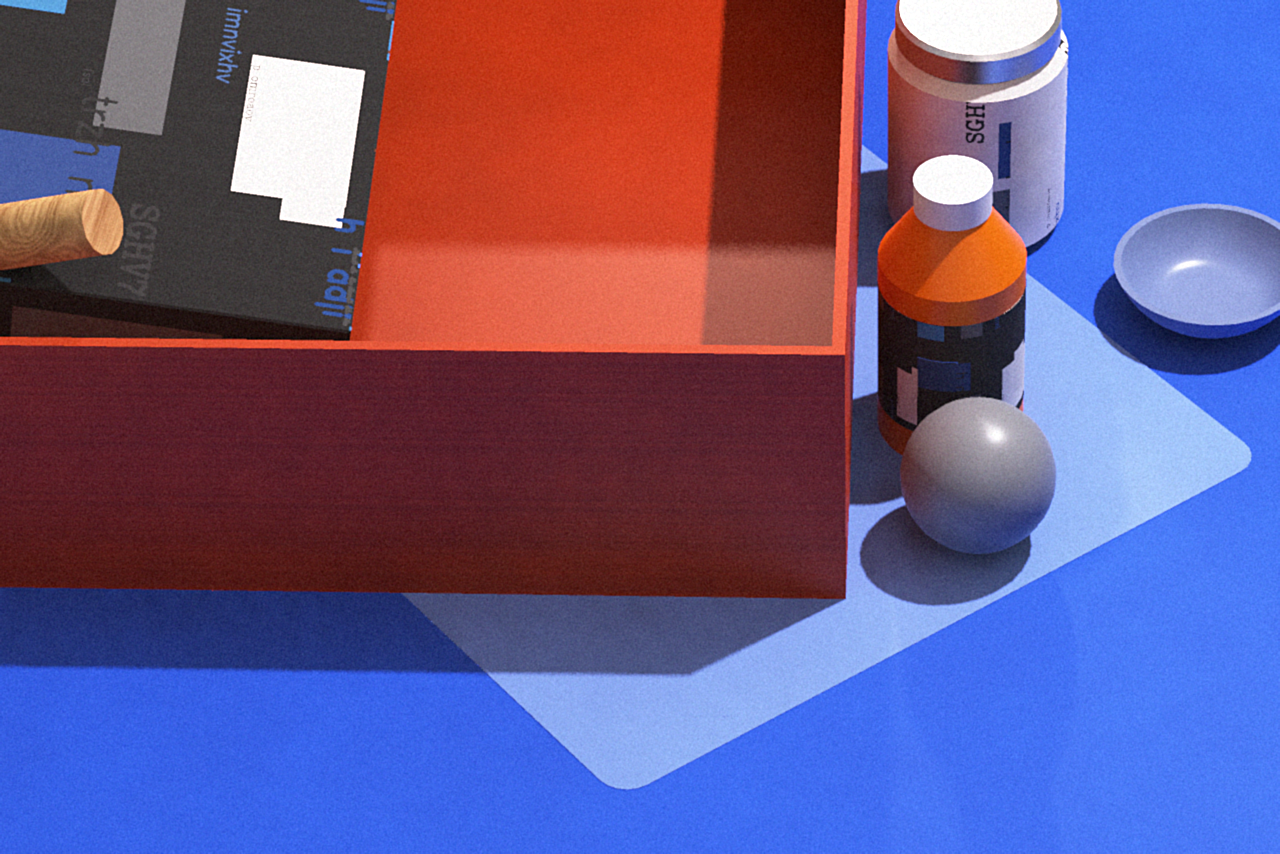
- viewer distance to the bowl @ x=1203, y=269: 223 cm
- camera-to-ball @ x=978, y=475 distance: 207 cm
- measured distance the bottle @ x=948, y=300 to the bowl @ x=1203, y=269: 18 cm
